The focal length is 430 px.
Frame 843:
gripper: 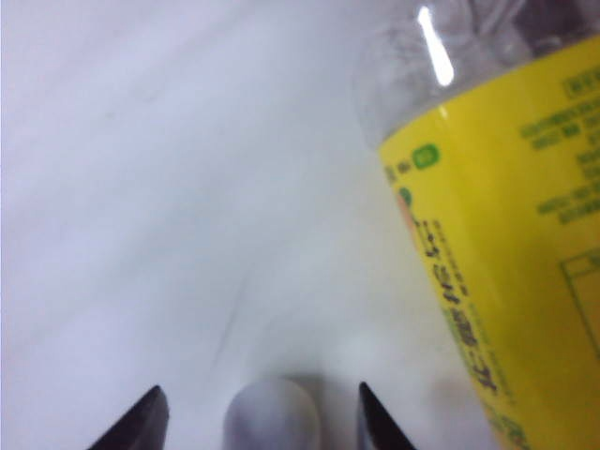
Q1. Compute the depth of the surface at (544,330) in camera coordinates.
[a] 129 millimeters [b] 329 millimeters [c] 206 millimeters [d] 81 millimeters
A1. [d]

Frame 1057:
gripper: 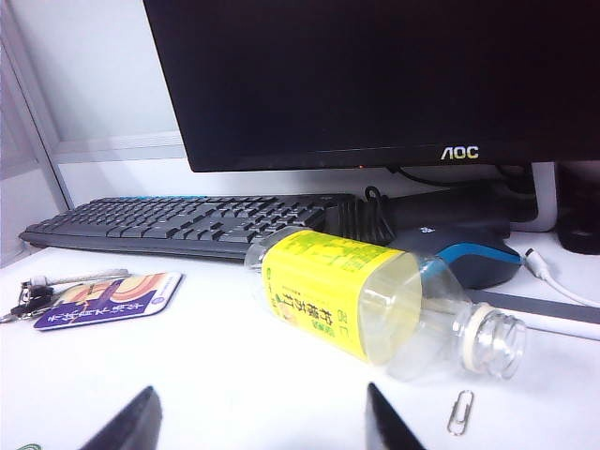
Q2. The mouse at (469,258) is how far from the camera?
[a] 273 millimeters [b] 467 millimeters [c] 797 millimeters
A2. [a]

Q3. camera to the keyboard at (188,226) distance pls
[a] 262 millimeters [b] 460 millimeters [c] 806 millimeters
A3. [b]

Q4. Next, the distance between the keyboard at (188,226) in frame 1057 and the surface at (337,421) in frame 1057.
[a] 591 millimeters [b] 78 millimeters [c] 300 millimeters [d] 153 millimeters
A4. [c]

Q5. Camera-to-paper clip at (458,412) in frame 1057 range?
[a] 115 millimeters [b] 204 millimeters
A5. [b]

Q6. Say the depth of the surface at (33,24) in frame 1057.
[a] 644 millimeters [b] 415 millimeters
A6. [a]

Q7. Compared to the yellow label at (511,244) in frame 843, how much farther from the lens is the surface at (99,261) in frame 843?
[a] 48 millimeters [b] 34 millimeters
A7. [a]

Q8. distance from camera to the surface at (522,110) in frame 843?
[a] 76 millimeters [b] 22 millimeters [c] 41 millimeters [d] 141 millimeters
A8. [a]

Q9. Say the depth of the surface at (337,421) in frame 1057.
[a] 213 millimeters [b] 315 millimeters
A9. [a]

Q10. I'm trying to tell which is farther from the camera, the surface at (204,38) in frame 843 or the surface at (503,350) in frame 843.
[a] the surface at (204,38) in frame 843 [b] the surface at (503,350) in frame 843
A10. [a]

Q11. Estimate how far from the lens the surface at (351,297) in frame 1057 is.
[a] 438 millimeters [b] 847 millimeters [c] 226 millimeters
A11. [c]

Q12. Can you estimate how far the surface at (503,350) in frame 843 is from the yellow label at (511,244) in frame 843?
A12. 24 millimeters.

